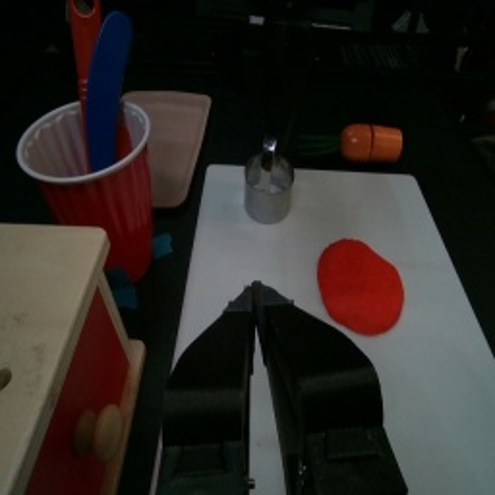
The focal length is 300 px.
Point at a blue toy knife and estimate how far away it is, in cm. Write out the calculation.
Location: (109, 87)
Opposite edges: (88, 89), (120, 93)
Span in pixels = √((120 − 88)² + (93 − 89)²) = 32 px
Actual span ≈ 2.5 cm
Depth = focal length × actual span ÷ span in pixels = 300 × 2.5 ÷ 32 = 23.4 cm
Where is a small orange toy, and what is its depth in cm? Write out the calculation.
Location: (372, 142)
Opposite edges: (341, 143), (403, 143)
Span in pixels = 403 − 341 = 62 px
Actual span ≈ 7.7 cm
Depth = focal length × actual span ÷ span in pixels = 300 × 7.7 ÷ 62 = 37.3 cm
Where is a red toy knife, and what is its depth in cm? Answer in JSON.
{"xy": [82, 41], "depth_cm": 24.7}
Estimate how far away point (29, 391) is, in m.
0.127
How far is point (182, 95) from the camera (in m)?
0.490
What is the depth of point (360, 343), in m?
0.259
